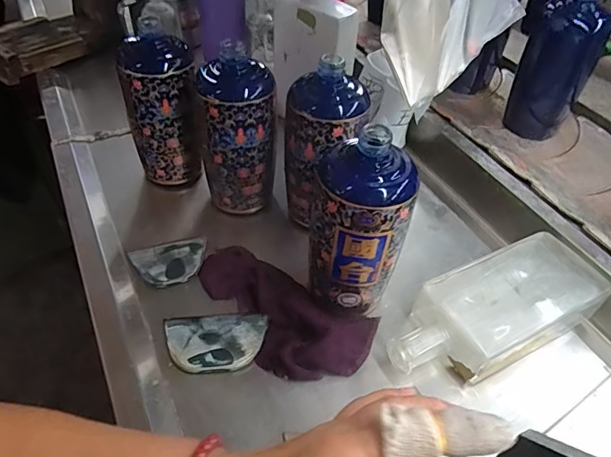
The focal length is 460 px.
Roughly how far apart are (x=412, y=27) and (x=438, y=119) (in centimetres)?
24.5

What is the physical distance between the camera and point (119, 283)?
2.206 ft

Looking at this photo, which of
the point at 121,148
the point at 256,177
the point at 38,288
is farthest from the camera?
the point at 38,288

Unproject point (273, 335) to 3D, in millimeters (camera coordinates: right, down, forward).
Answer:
(-30, 100, 431)

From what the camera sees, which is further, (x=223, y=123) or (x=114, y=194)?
(x=114, y=194)

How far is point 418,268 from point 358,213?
7.39 inches

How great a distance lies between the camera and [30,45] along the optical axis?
760mm

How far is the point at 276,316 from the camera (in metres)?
0.442

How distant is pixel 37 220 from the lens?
4.552 ft

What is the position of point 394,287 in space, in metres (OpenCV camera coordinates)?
(0.094, 0.062, 0.490)

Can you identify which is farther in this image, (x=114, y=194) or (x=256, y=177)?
(x=114, y=194)

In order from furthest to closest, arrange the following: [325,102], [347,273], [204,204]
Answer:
1. [204,204]
2. [325,102]
3. [347,273]

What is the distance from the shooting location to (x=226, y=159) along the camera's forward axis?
0.487 m

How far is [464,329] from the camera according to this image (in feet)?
1.320

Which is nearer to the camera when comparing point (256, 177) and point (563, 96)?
point (256, 177)

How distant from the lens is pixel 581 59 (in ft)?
1.861

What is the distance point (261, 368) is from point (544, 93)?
504mm

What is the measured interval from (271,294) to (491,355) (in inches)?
8.00

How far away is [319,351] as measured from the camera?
40.9 cm

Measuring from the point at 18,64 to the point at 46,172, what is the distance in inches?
25.27

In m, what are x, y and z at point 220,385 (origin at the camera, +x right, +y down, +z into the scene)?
(-0.075, 0.137, 0.407)

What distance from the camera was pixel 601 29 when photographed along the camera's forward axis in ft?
1.782

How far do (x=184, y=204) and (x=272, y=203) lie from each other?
114mm
